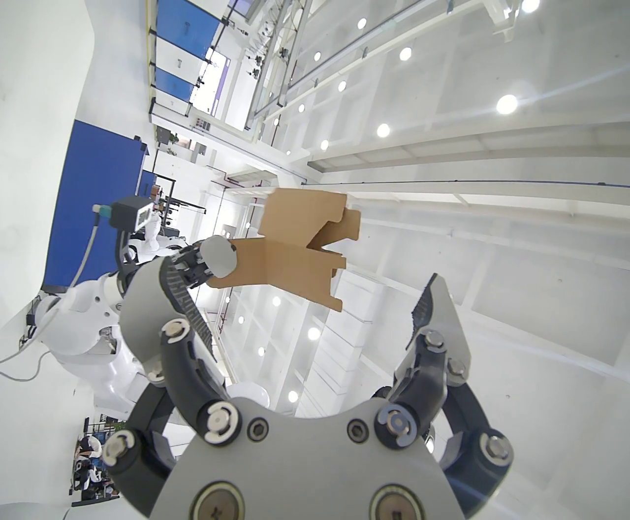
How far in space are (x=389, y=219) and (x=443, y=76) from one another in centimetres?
239.2

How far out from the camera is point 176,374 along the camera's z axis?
7.0 centimetres

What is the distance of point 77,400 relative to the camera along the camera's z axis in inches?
151.16

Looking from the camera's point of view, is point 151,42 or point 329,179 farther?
point 329,179

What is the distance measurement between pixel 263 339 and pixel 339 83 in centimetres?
698.9

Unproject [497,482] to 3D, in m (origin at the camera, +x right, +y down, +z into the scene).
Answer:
(0.051, 0.057, 0.056)

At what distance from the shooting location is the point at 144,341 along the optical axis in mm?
83

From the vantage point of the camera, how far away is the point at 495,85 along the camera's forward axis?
2.75 meters

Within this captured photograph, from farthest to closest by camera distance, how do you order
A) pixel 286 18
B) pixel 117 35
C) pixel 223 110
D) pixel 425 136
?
pixel 223 110 > pixel 286 18 > pixel 425 136 > pixel 117 35

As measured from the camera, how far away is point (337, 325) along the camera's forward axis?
17.616 ft

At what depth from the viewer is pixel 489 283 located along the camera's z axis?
331.4 centimetres

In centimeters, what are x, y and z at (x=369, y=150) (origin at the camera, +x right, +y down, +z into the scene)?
(120.7, -222.6, 448.5)

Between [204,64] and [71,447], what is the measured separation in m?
7.37

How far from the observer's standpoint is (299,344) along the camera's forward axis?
19.965 ft

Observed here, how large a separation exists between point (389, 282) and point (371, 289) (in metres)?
0.38

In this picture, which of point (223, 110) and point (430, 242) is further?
point (223, 110)

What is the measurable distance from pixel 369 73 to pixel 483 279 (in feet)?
14.02

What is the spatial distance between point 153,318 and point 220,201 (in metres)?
8.47

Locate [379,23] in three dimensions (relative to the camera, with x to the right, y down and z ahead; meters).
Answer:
(1.242, -4.138, 3.736)

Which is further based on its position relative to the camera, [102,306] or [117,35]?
[117,35]

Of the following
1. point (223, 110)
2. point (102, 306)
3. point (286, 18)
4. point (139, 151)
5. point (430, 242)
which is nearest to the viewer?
point (102, 306)

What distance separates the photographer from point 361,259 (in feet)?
17.34

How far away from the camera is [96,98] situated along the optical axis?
2.44 meters
